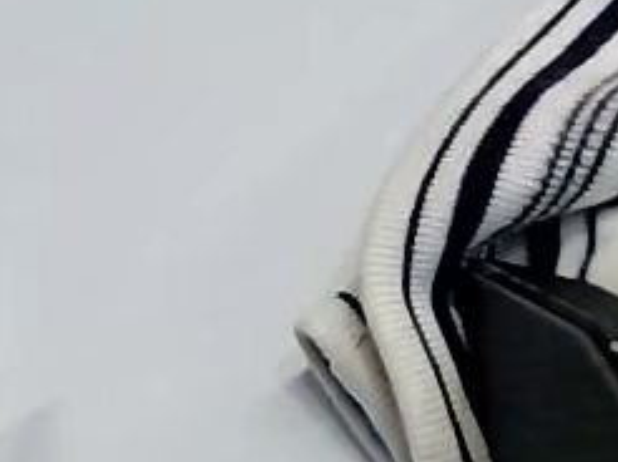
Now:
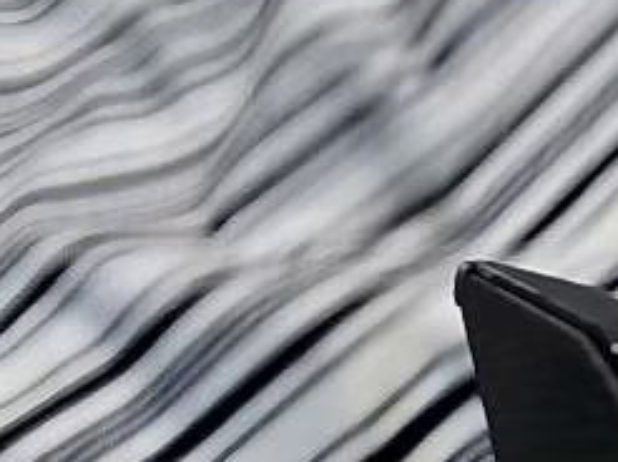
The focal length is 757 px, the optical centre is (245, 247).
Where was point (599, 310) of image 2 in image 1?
on the gripper
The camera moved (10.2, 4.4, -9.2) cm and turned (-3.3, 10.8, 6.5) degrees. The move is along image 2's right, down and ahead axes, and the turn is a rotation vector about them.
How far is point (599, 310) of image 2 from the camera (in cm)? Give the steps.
Match in image 1: it moves with the camera, so can't triangulate
Depth by eye: about 7.5 cm
